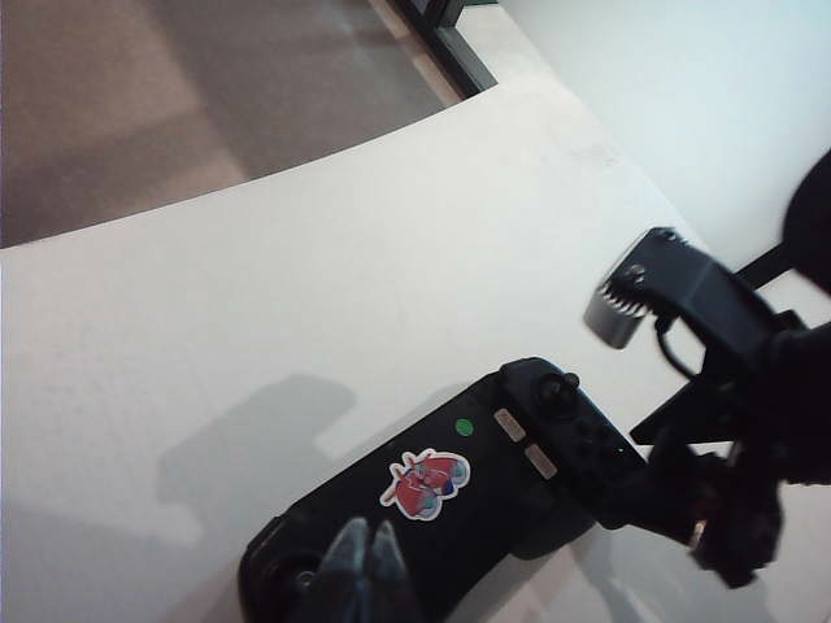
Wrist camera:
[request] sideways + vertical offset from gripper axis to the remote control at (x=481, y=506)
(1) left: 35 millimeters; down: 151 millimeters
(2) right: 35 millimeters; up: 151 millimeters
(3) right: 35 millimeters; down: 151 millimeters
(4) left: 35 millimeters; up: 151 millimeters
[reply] 3
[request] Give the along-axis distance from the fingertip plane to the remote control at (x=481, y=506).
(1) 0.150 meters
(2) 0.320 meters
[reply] 1
